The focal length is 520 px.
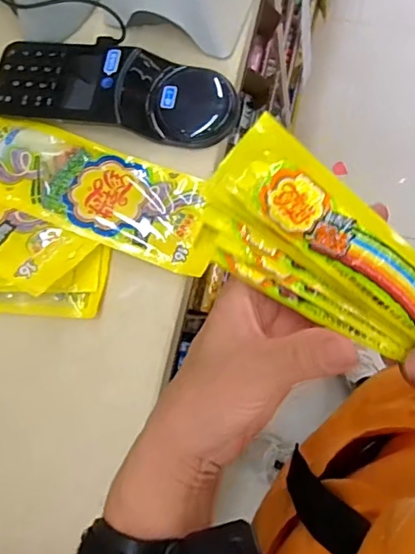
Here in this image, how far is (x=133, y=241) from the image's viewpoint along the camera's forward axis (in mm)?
452

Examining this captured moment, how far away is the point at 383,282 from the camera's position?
255 mm

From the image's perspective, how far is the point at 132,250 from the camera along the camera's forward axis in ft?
1.48

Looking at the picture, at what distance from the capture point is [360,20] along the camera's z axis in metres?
1.39

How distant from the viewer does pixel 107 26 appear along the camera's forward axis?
1.605ft

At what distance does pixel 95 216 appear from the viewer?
45.1cm

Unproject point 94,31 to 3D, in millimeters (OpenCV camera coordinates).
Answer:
(-109, -235, 488)

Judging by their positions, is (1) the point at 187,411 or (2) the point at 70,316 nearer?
(1) the point at 187,411

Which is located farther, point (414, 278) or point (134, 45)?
point (134, 45)

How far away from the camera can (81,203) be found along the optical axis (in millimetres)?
453

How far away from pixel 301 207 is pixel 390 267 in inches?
2.15

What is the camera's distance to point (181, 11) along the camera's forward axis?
425mm

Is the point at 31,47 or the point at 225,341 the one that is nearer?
the point at 225,341

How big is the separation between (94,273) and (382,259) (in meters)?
0.27

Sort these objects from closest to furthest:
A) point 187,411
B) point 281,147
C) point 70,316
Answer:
point 281,147
point 187,411
point 70,316

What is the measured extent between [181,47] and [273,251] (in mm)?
289

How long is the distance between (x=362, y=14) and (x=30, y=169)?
1292 mm

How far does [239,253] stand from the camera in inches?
10.67

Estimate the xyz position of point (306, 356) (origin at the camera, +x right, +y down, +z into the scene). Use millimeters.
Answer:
(43, 34, 230)

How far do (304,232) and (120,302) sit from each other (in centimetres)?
23.9

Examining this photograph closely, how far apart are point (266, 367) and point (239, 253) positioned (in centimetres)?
6.1

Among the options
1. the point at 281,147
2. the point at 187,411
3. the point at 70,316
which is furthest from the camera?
the point at 70,316

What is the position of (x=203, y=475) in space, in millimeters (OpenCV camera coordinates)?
(-1, 99, 285)
